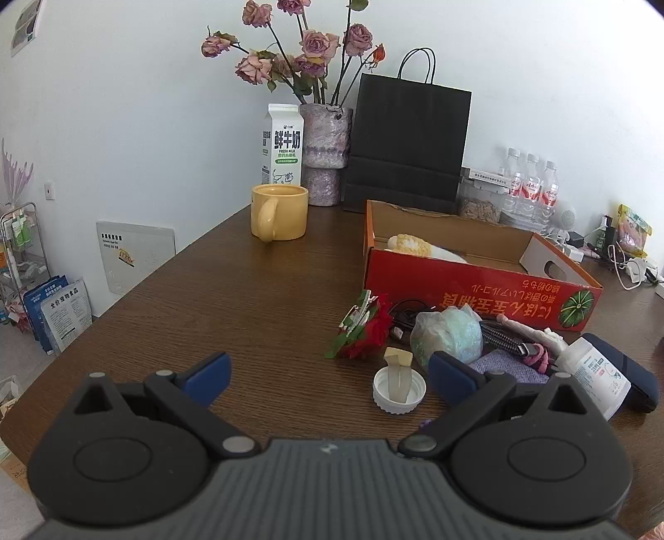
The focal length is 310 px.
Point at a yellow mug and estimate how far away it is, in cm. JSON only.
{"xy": [280, 207], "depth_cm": 46.9}
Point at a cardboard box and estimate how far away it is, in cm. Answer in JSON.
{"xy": [515, 274], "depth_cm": 29.6}
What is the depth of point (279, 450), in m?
0.056
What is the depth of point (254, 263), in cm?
41.8
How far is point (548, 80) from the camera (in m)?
0.561
